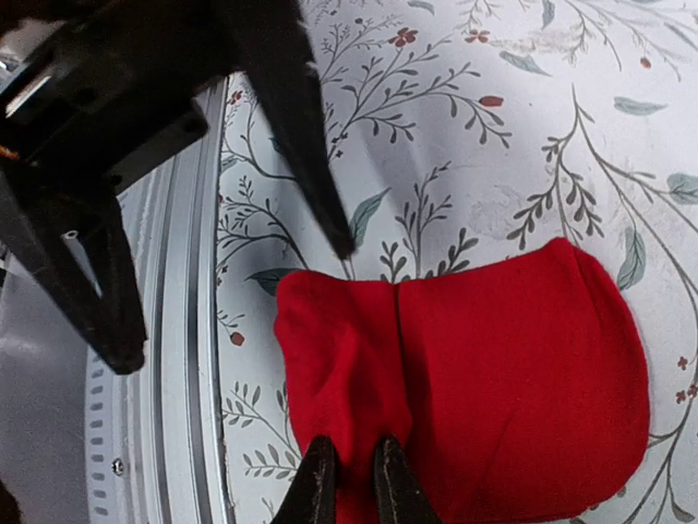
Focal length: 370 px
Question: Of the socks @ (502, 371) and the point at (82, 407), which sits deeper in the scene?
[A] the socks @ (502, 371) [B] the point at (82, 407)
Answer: B

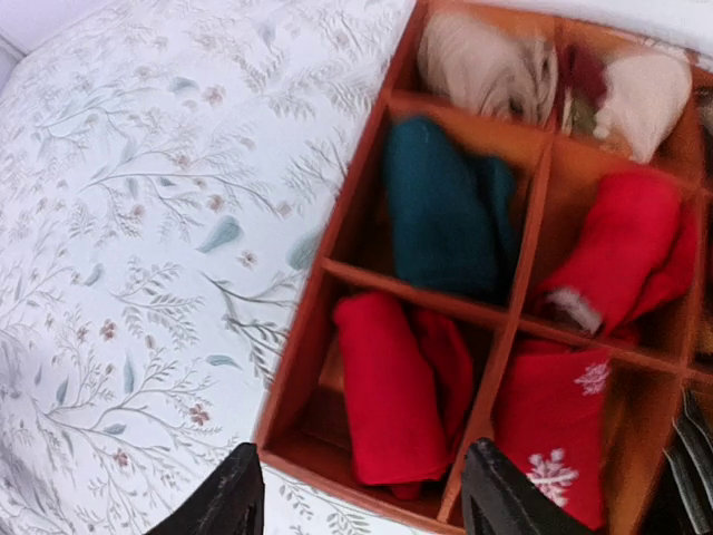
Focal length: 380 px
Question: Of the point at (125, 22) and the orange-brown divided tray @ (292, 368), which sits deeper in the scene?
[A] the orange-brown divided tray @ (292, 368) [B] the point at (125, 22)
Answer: B

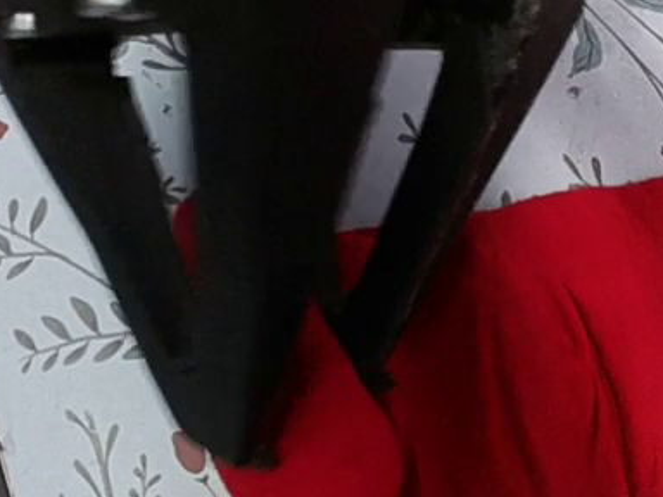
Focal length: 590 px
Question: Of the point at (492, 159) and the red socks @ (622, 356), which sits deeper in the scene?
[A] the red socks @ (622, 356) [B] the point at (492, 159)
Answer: A

